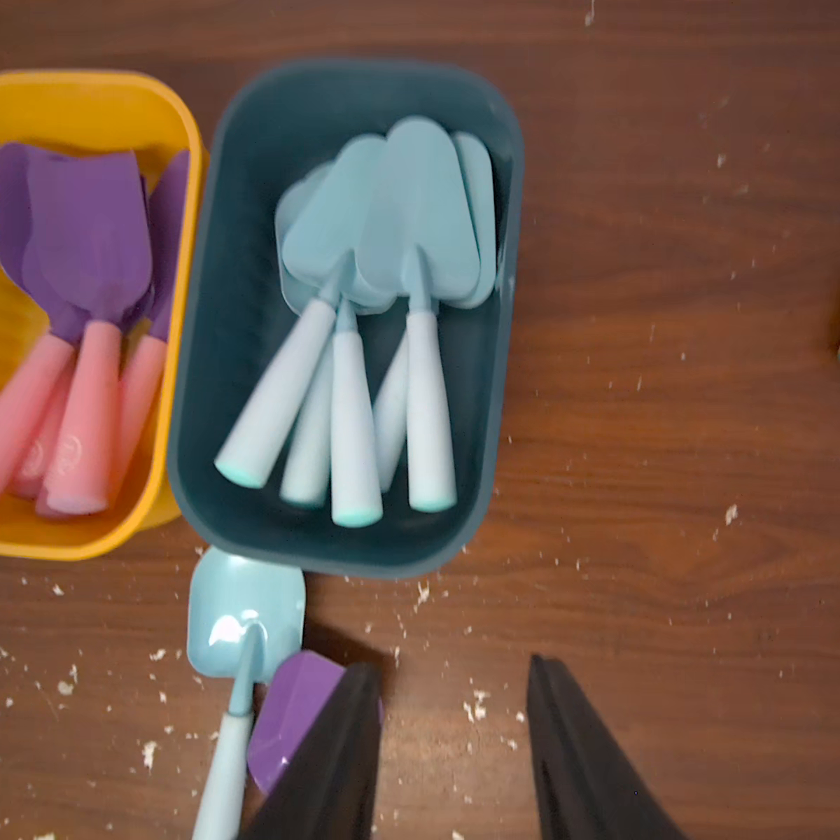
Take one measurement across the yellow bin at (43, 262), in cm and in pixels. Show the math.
Real size ≈ 24.0 cm
Endpoints: (20, 556), (58, 71)
Apparent size = sqrt((58 - 20)^2 + (556 - 71)^2) = 486 px
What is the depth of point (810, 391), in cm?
28.6
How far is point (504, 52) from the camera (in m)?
0.322
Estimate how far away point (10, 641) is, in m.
0.304
